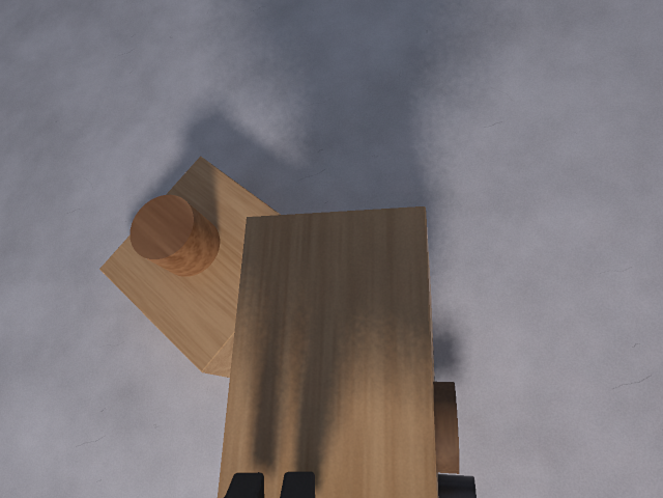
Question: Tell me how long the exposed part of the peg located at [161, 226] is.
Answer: ~29mm

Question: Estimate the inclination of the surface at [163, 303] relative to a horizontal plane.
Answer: ~0 deg

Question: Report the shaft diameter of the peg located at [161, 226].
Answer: ~34mm

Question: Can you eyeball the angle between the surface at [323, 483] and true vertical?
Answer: ~90 deg

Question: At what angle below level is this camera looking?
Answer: ~67 deg

